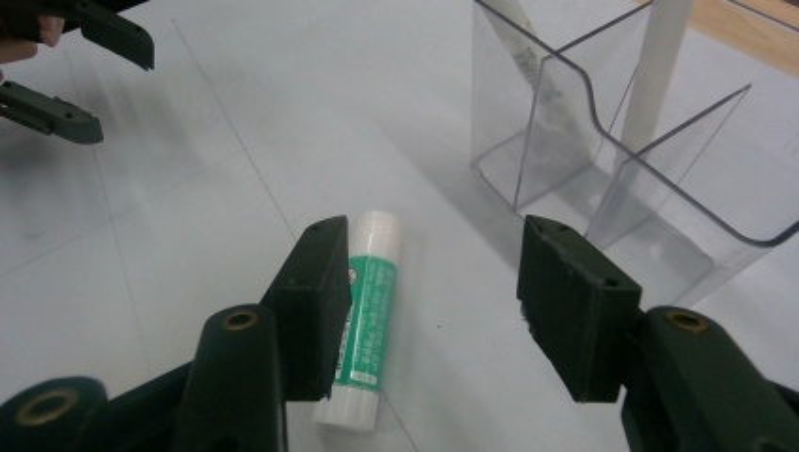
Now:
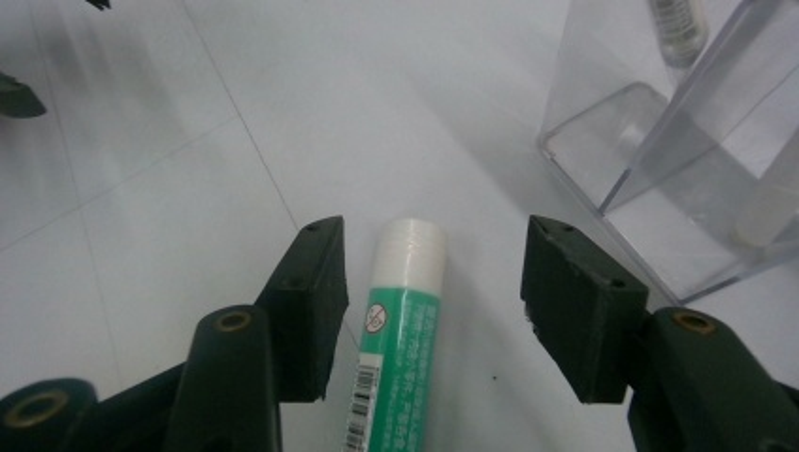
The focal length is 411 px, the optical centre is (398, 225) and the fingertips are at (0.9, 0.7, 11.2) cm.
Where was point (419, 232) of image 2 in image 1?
[380, 218]
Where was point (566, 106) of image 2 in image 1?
[488, 137]
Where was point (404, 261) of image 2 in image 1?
[368, 238]
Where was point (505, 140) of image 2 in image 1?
[448, 163]
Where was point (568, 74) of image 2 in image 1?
[483, 112]
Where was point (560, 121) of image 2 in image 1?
[485, 148]
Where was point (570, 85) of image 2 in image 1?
[486, 120]
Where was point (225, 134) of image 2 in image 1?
[233, 163]
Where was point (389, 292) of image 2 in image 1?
[359, 260]
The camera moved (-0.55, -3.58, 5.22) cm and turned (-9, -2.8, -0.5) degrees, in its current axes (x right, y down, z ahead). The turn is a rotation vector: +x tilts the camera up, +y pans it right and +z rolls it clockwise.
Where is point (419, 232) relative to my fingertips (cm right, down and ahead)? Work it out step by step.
Match in image 1: (380, 218)
Lens distortion: small
With the camera's turn undone = (380, 218) rotated by (9, 2.8, 0.5) degrees = (400, 153)
Disparity in y = 153 - 232 = -79 px
Pixels from centre = 153 - 225 = -72 px
Depth = (focal length * move down - pixels from centre * move ahead) / disparity = (411 * (-3.58) - (-72) * 5.22) / (-79) = (-1471.38 - (-375.84)) / (-79) = -1095.54 / (-79) = 13.9 cm
Right of the camera = (x - centre x) * depth / focal length = (419 - 398) * 13.9 / 411 = 0.7 cm
Down from the camera = (y - centre y) * depth / focal length = (232 - 225) * 13.9 / 411 = 0.2 cm
Offset = (right, down, depth) - fingertips = (0.7, 0.2, 13.9) - (0.9, 0.7, 11.2) = (-0.2, -0.5, 2.7) cm
Between the fingers? no
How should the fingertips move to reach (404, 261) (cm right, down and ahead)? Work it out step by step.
Match in image 1: (368, 238)
Lens distortion: small
With the camera's turn undone = (368, 238) rotated by (9, 2.8, 0.5) degrees = (388, 173)
Disparity in y = 173 - 261 = -88 px
Pixels from centre = 173 - 225 = -52 px
Depth = (focal length * move down - pixels from centre * move ahead) / disparity = (411 * (-3.58) - (-52) * 5.22) / (-88) = (-1471.38 - (-271.44)) / (-88) = -1199.94 / (-88) = 13.6 cm
Right of the camera = (x - centre x) * depth / focal length = (404 - 398) * 13.6 / 411 = 0.2 cm
Down from the camera = (y - centre y) * depth / focal length = (261 - 225) * 13.6 / 411 = 1.2 cm
Offset = (right, down, depth) - fingertips = (0.2, 1.2, 13.6) - (0.9, 0.7, 11.2) = (-0.7, 0.5, 2.4) cm
Between the fingers? no
